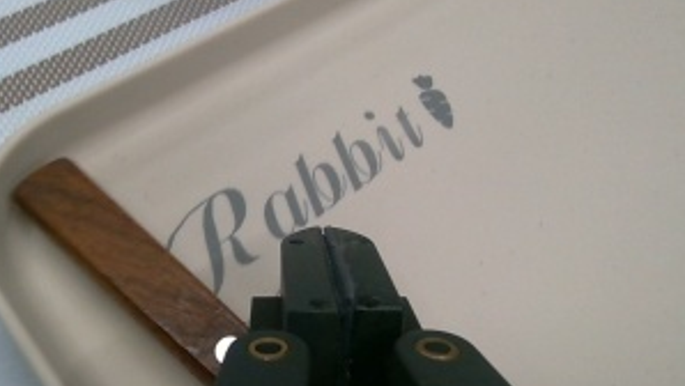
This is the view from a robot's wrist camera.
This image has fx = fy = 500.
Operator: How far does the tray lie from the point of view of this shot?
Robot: 0.132 meters.
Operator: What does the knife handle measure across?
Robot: 0.015 meters.
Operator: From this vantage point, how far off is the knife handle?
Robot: 0.112 meters.
